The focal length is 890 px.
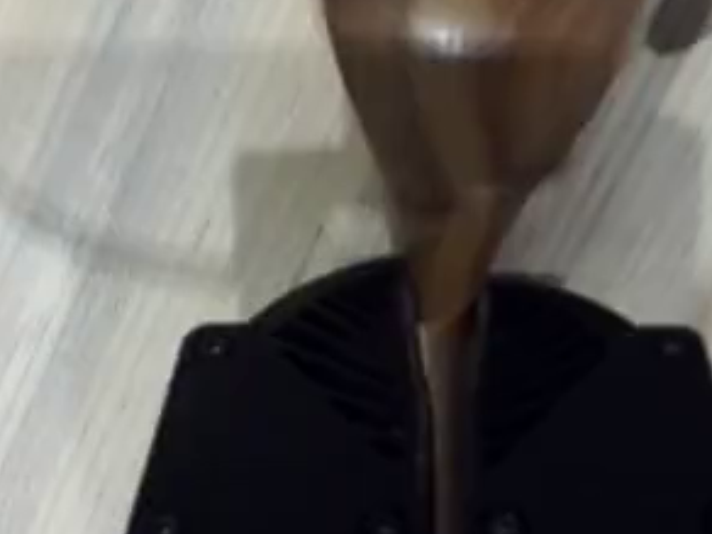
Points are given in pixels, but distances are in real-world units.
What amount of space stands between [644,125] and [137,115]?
0.112m

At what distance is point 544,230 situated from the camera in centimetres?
20.4

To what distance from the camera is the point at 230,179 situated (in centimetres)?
20.0

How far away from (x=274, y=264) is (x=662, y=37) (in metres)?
0.101

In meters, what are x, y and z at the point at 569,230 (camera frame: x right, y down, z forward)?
(0.050, -0.008, 0.204)

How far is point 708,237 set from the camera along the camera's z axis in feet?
0.672

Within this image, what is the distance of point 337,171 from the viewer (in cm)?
19.9

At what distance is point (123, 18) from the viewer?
0.189 meters

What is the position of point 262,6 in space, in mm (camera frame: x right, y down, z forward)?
(-20, -55, 188)

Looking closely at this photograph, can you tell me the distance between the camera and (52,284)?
207mm

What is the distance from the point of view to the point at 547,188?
201mm

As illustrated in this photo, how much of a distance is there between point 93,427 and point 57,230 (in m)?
0.049

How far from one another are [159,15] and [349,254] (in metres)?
0.066

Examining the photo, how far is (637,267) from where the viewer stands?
0.207 m

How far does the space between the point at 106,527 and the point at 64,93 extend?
106 mm

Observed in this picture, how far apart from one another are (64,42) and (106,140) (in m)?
0.022

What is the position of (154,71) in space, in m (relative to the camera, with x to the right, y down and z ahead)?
(-0.042, -0.042, 0.192)

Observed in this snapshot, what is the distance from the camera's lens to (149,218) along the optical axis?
0.203m
